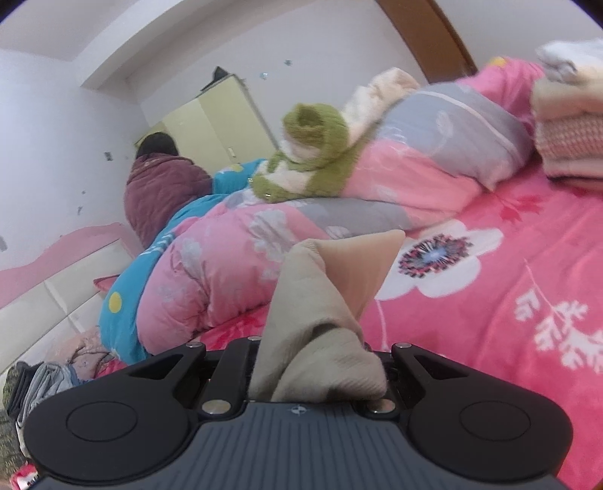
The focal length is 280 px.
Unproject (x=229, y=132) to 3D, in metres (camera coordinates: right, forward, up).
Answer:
(-0.556, 2.067, 1.014)

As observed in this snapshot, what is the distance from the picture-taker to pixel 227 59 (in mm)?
2205

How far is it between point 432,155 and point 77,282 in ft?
4.788

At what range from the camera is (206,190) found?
107.4 cm

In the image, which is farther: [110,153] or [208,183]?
[110,153]

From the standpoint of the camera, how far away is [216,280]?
21.92 inches

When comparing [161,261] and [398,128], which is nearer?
[398,128]

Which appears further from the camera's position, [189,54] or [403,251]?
[189,54]

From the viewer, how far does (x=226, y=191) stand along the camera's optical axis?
106.8 cm

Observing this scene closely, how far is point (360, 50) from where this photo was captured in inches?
81.97

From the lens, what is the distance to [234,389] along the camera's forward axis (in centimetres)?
6.5

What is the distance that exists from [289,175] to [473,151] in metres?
0.377

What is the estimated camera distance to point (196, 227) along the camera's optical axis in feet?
2.046

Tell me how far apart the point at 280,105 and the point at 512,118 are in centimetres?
227.4

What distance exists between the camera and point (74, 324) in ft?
2.988

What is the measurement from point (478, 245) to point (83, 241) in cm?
165.4

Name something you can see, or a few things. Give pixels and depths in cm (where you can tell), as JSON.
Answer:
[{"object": "maroon jacket", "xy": [162, 192], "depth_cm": 99.0}, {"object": "beige garment", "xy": [320, 302]}]

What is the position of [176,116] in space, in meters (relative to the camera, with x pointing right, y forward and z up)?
(-1.021, 1.975, 1.187)
